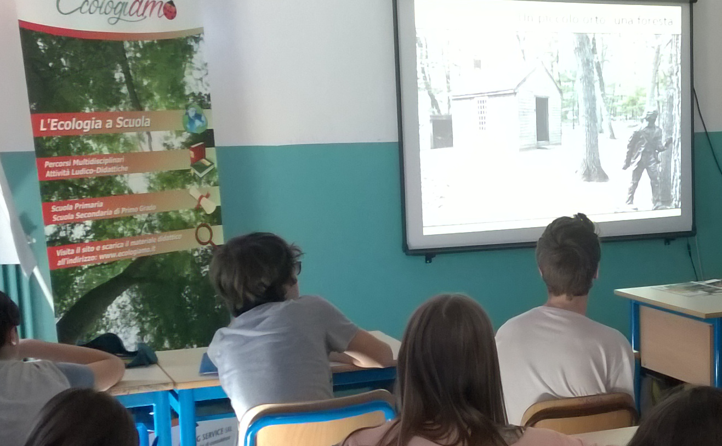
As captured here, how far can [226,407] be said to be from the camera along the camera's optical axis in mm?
4713

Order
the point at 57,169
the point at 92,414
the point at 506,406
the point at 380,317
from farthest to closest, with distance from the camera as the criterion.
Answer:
the point at 380,317, the point at 57,169, the point at 506,406, the point at 92,414

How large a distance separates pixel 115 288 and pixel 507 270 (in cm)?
206

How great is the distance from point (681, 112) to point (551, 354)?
10.6ft

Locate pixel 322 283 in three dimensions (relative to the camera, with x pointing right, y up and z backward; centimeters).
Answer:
(-18, -30, -493)

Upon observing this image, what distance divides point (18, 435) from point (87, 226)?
1.77 meters

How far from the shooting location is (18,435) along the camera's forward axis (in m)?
2.49

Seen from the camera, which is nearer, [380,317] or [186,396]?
[186,396]

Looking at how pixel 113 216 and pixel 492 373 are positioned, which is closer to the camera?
pixel 492 373

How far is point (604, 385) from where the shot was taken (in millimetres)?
2726

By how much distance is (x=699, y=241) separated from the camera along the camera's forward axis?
18.5ft

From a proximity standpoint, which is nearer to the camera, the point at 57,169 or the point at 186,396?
the point at 186,396

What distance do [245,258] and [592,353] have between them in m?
1.08

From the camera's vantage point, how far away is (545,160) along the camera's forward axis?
5333 mm

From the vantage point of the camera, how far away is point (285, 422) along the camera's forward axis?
264cm

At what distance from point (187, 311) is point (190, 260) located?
22 centimetres

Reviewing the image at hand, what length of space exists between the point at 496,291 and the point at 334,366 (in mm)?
2011

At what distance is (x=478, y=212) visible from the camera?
5210mm

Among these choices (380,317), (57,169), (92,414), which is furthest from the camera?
(380,317)

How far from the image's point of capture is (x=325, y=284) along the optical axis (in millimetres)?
4936

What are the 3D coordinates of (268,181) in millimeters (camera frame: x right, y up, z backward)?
(-429, 194, -4801)

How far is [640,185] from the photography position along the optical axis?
5.52m

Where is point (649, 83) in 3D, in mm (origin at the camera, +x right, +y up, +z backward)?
(1618, 784, -5466)
